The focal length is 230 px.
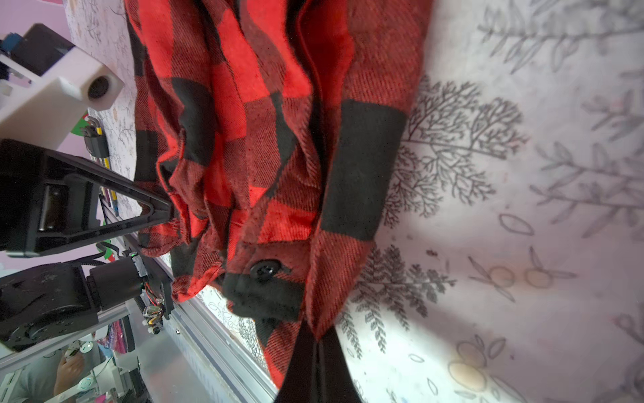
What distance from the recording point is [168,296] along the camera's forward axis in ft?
1.062

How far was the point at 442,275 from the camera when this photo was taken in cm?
8.8

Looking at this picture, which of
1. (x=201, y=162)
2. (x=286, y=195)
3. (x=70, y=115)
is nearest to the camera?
(x=286, y=195)

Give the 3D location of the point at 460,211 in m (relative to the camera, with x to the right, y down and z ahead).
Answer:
(0.050, 0.005, 0.080)

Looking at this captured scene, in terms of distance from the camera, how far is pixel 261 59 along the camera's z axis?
0.315 feet

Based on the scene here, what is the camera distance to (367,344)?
119 mm

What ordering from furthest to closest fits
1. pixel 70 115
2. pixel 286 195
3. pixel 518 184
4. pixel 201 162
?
1. pixel 70 115
2. pixel 201 162
3. pixel 286 195
4. pixel 518 184

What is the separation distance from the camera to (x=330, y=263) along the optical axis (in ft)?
0.269

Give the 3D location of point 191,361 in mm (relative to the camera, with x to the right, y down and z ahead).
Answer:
(-182, 221, 322)

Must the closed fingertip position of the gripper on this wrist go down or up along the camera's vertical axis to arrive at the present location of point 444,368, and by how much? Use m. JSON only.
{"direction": "down", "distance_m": 0.017}

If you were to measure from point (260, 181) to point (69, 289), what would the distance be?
360 mm

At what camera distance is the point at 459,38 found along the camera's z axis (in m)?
0.071

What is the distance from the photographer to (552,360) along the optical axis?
0.072 metres

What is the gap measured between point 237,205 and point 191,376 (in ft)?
1.133

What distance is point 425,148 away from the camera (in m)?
0.083

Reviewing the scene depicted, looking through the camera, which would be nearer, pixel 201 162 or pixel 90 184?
pixel 201 162

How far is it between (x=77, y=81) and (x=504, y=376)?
0.881ft

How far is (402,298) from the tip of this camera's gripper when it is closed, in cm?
4.0

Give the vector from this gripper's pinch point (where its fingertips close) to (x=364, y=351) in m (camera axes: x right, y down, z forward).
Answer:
(0.026, 0.027, 0.026)

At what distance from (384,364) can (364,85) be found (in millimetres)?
121

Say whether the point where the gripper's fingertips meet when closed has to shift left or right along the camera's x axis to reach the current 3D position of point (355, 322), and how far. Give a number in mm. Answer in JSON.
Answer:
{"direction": "right", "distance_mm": 21}

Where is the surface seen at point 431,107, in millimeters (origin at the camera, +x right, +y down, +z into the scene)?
(40, -29, 79)

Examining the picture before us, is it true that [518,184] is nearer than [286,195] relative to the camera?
Yes

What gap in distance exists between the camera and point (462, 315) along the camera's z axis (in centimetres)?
8.6

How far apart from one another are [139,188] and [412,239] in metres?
0.181

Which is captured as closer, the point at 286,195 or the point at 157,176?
the point at 286,195

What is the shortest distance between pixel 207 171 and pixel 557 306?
158 millimetres
